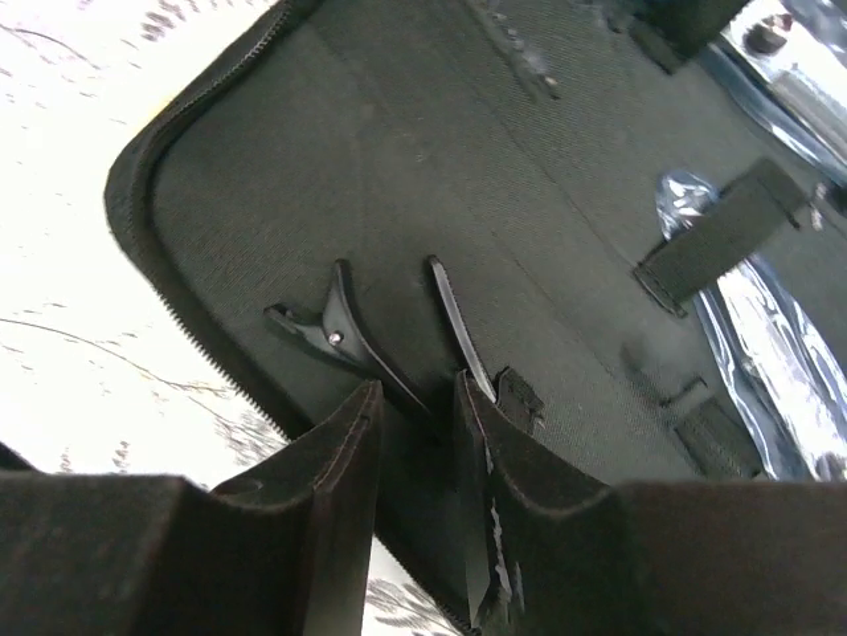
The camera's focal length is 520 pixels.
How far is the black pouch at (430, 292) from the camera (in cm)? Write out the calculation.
True size ≈ 15.4 cm
Opposite edges: (282, 430), (664, 74)
Size in the image = √((664 - 282)² + (430 - 74)²) = 522 px
Depth = focal length · true size / size in the image = 520 · 15.4 / 522 = 15.3 cm
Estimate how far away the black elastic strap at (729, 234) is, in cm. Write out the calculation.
True size ≈ 5.0 cm
Opposite edges: (655, 298), (793, 180)
Size in the image = √((793 - 655)² + (298 - 180)²) = 182 px
Depth = focal length · true size / size in the image = 520 · 5.0 / 182 = 14.3 cm
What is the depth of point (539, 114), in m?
0.150
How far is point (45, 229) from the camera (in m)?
0.163
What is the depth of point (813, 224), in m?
0.146
